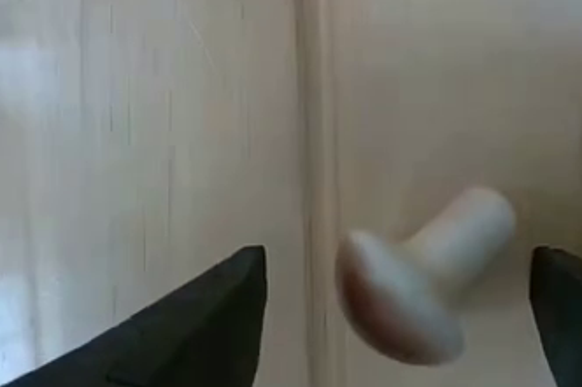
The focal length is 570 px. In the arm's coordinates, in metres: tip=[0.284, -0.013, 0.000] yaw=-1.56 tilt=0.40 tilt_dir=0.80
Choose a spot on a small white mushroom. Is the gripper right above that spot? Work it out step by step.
Small white mushroom: pixel (409, 288)
Going straight down, the gripper lands at: (401, 270)
Offset right in the picture ~ 0.004 m
Offset up in the picture ~ 0.000 m
Picture right, in the arm's axes = (cos(yaw), sin(yaw)) = (cos(-1.56), sin(-1.56)) = (0.011, -1.000)
Picture up, in the arm's axes = (-sin(yaw), cos(yaw)) = (1.000, 0.011)
Move = offset right * picture right + offset up * picture up = 0.004 * (0.011, -1.000) + 0.000 * (1.000, 0.011) = (0.000, -0.004) m
Goal = tip + move = (0.284, -0.013) + (0.000, -0.004) = (0.284, -0.017) m
Length of the move = sqrt(0.000**2 + (-0.004)**2) = 0.004 m
Lined up (within 0.02 m)? 0.004 < 0.02, so yes
